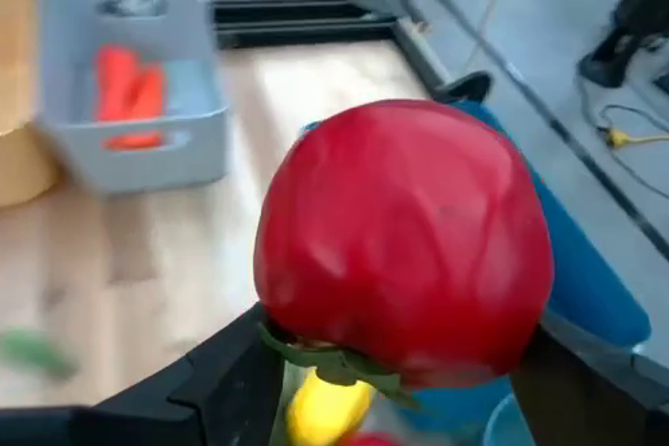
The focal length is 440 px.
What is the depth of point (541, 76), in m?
2.301
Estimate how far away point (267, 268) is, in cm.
8.7
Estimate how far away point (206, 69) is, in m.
0.450
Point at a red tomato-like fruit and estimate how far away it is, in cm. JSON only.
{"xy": [405, 267], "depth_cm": 7.7}
